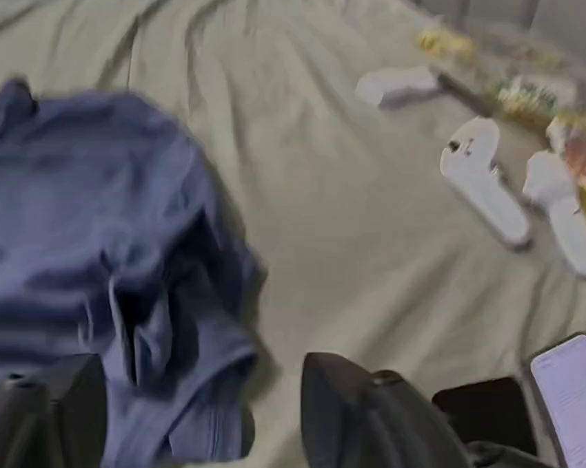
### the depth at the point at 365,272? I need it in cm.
28 cm

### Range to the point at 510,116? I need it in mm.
477 mm

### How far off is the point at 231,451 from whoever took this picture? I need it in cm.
18 cm

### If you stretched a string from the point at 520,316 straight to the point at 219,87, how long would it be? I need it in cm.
38 cm

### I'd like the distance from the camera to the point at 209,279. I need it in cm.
24 cm

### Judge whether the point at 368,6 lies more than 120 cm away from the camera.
No

